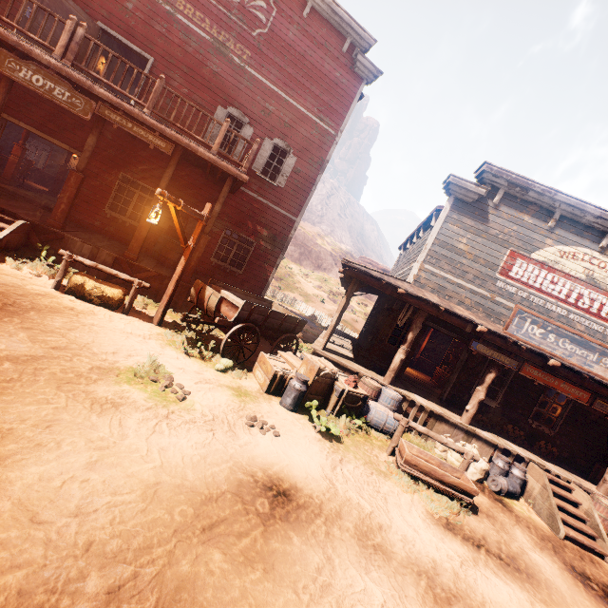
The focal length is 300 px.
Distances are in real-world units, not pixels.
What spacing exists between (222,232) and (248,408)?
28.2ft

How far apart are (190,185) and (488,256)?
442 inches

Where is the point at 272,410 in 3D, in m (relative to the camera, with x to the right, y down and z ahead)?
(-0.65, 2.19, 6.24)

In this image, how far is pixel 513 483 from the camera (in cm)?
784

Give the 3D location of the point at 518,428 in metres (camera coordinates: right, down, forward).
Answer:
(6.87, 4.01, 9.75)

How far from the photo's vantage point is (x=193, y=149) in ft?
28.4

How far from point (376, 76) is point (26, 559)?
1651 centimetres

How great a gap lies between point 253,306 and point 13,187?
12.1 metres

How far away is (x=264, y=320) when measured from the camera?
8.05 m

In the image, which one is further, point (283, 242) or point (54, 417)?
point (283, 242)

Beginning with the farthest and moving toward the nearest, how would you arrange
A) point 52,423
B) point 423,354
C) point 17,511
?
point 423,354, point 52,423, point 17,511

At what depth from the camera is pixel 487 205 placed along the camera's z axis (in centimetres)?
1046

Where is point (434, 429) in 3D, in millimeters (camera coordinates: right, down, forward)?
(3810, 3672, 8867)

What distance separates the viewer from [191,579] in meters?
2.54

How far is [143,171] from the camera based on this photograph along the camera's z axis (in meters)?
11.2

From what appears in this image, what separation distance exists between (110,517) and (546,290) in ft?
41.4

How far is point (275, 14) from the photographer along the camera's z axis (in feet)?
37.5

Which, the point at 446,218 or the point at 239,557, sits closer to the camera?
the point at 239,557

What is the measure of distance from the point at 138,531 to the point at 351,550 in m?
2.43

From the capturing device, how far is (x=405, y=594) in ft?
11.2

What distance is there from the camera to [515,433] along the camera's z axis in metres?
9.76

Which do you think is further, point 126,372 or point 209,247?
point 209,247

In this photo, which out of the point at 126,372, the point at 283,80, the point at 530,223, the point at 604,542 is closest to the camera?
the point at 126,372
